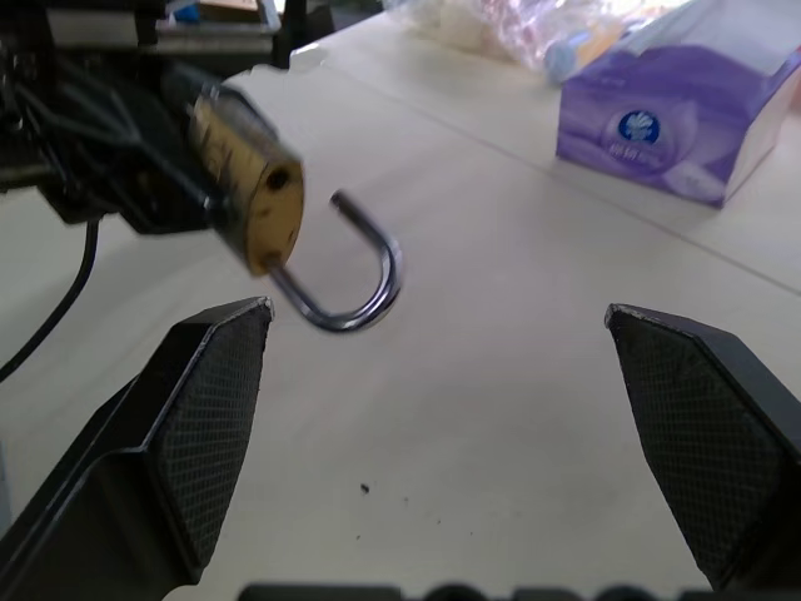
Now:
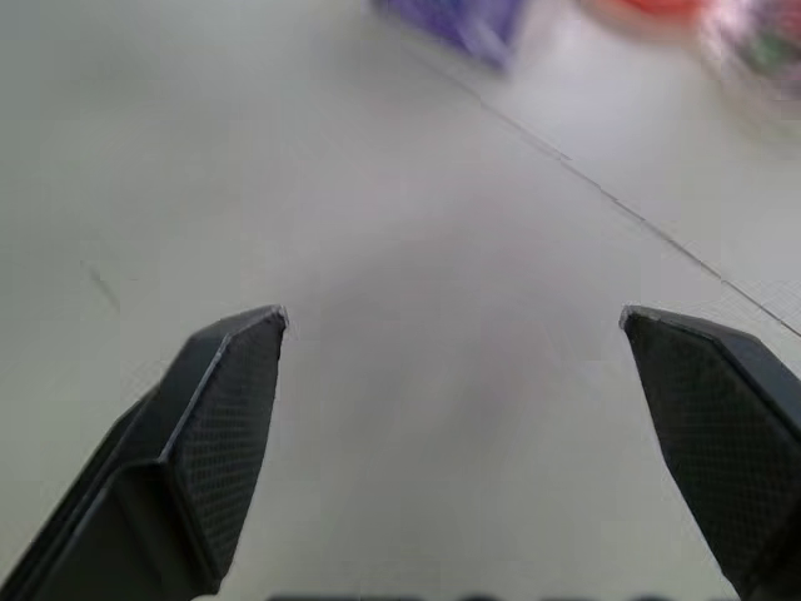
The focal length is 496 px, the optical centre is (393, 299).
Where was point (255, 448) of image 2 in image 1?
on the gripper
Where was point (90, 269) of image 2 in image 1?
[382, 480]
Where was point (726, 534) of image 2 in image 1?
on the gripper
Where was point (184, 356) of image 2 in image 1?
on the gripper
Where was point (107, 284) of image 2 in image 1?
[399, 497]
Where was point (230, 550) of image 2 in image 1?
on the gripper
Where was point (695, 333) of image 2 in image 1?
on the gripper
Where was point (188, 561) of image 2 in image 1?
on the gripper
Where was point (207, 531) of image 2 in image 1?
on the gripper
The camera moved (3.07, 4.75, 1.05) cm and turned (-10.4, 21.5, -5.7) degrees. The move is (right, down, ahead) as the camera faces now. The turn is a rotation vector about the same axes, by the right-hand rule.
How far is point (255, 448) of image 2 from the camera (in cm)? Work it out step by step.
Match in image 1: it moves with the camera, so can't triangulate
Depth ≈ 8.2 cm
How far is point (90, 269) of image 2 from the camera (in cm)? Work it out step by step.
Match in image 1: (382, 480)
Lens distortion: small
Without the rotation = (382, 480) rotated by (10.4, -21.5, 5.7) degrees = (175, 382)
Disparity in y = 382 - 269 = 113 px
Pixels from centre = 382 - 299 = 83 px
Depth = (focal length × move down - pixels from centre × move ahead) / disparity = (496 × 4.75 - 83 × 1.05) / 113 = (2356 - 87.15) / 113 = 2268.85 / 113 = 20.1 cm
